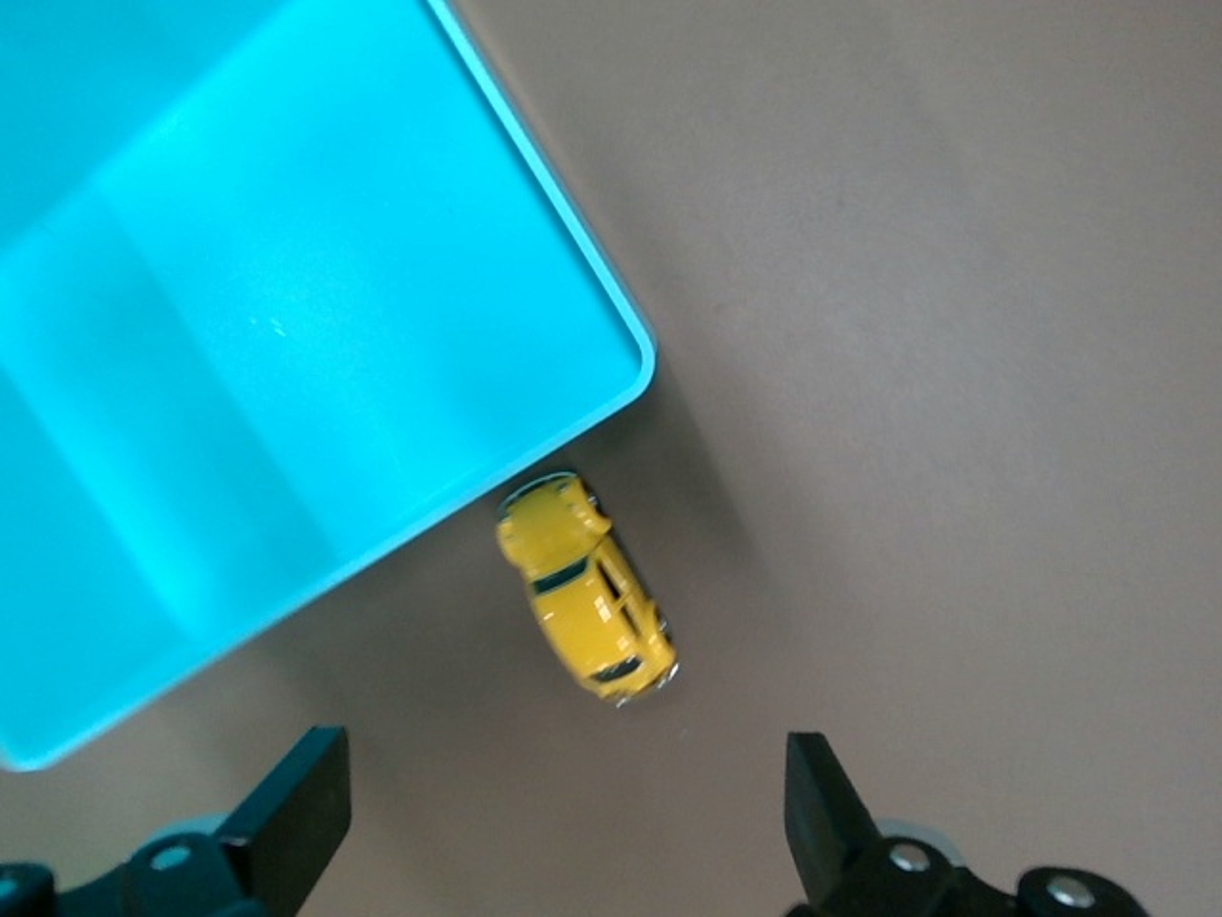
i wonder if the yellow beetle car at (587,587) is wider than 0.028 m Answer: Yes.
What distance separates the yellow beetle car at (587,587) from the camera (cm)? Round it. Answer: About 32 cm.
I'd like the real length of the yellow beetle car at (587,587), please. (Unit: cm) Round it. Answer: About 11 cm.
